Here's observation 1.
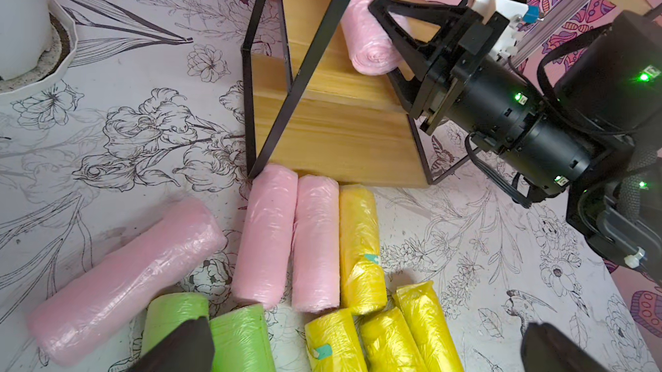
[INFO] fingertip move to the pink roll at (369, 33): Left 0.1 centimeters / up 4.4 centimeters / forward 23.0 centimeters.
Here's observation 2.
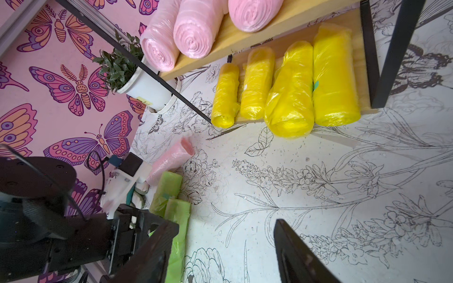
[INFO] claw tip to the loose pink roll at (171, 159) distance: 31.3 centimeters.
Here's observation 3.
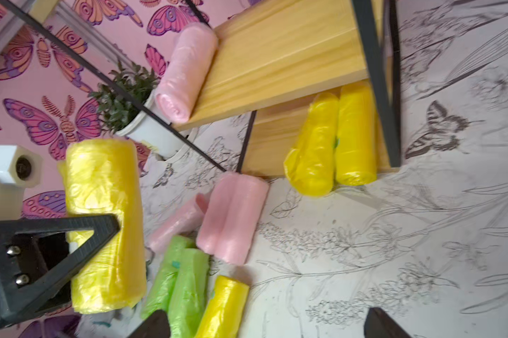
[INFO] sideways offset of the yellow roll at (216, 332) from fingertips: Left 7.0 centimeters.
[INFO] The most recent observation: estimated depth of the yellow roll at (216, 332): 32.7 centimeters.
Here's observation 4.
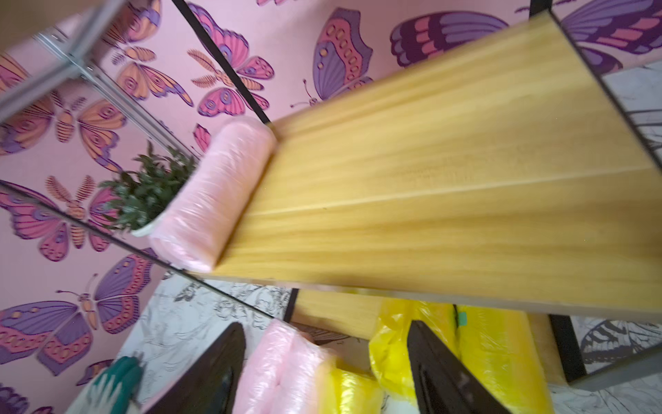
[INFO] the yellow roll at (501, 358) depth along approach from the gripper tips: 4.3 centimeters.
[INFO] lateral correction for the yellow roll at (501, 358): Right.
